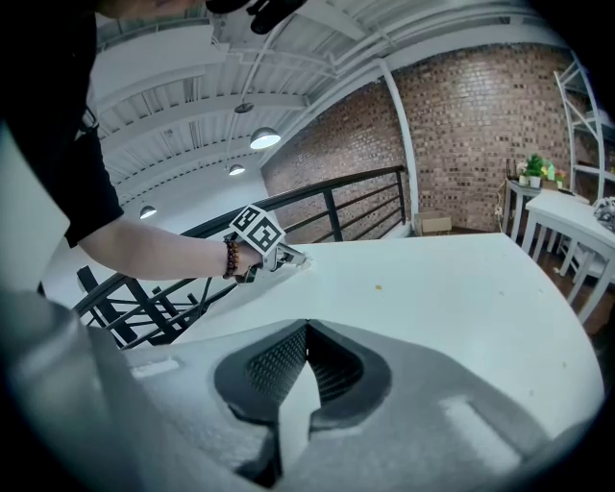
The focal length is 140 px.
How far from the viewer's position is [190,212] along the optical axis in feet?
14.275

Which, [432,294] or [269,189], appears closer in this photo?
[432,294]

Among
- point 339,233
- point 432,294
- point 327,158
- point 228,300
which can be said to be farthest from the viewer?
point 327,158

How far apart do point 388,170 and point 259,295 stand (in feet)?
6.577

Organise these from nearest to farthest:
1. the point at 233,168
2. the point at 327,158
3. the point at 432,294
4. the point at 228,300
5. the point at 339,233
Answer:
the point at 432,294 → the point at 228,300 → the point at 339,233 → the point at 327,158 → the point at 233,168

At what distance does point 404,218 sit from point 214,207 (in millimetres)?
5784

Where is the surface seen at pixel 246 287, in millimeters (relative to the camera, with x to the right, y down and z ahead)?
(-184, 116, 416)

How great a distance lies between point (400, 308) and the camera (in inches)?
8.13

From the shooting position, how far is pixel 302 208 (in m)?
4.746

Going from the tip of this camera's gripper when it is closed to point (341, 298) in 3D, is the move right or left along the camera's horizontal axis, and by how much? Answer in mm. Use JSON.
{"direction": "right", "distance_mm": 74}

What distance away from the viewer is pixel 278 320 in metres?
0.267

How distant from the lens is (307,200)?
14.117ft

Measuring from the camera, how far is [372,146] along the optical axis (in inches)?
80.45

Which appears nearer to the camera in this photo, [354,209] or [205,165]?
[354,209]

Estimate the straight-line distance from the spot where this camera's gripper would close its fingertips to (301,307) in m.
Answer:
0.187

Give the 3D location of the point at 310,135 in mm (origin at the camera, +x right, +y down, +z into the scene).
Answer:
(86, -2725, 2950)

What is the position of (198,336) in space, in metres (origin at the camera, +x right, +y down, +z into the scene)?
(-0.256, 0.205, 0.265)

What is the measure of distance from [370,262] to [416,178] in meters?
2.196

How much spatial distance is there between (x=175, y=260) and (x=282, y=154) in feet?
16.446

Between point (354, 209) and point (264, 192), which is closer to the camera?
point (354, 209)

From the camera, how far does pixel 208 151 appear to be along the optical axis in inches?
132.37

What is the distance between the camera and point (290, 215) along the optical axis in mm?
5653

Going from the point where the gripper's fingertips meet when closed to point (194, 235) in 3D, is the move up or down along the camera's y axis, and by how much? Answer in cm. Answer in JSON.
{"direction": "up", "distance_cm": 12.0}

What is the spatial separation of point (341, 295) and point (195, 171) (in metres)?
6.429

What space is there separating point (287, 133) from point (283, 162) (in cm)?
101.7

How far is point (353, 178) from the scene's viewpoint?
121.2cm

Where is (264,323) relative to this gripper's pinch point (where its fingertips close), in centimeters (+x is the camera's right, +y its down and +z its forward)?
(-7.8, 9.5, 16.2)
